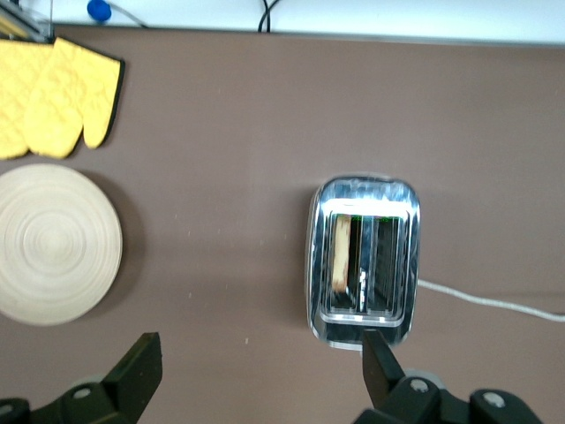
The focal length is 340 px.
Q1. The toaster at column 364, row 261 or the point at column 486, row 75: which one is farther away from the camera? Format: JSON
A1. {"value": "point at column 486, row 75"}

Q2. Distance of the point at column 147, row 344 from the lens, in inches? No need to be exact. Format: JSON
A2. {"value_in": 5}

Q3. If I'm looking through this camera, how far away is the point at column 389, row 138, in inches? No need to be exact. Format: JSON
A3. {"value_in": 26}

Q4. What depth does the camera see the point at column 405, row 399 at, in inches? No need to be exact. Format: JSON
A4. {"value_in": 4}

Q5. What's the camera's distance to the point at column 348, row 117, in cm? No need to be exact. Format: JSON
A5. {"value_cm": 66}

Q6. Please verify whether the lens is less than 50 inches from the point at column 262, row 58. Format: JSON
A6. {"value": true}

